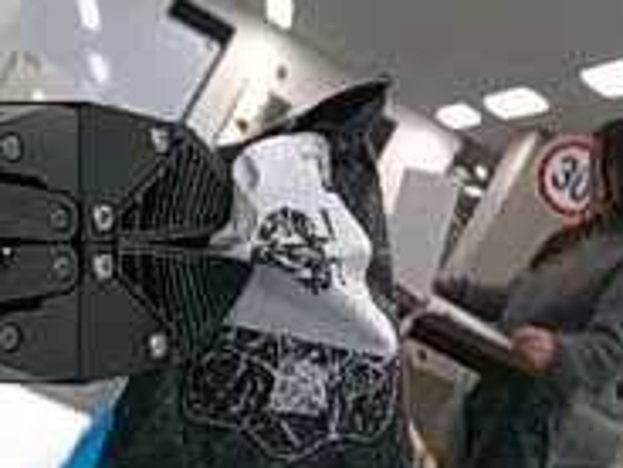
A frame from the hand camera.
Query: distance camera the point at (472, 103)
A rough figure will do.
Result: 679 centimetres
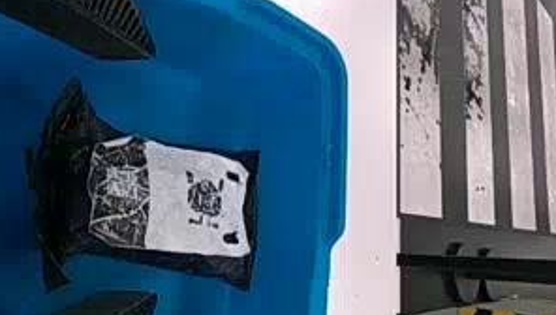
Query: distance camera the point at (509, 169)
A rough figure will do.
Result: 282 centimetres
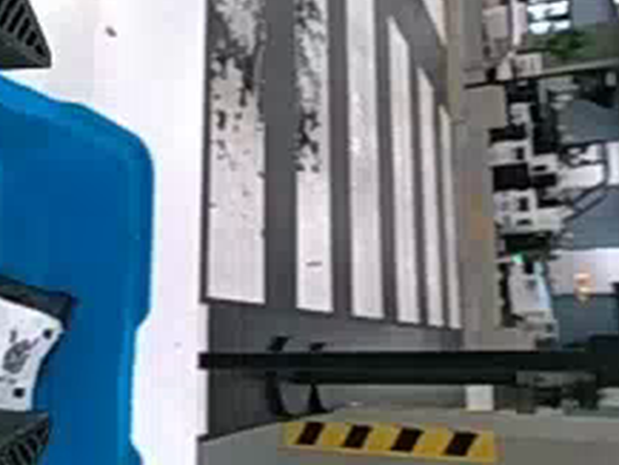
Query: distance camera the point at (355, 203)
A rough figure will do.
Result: 354 centimetres
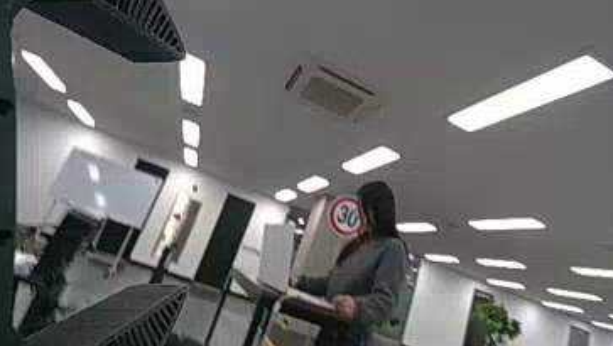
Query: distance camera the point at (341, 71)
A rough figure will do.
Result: 319 centimetres
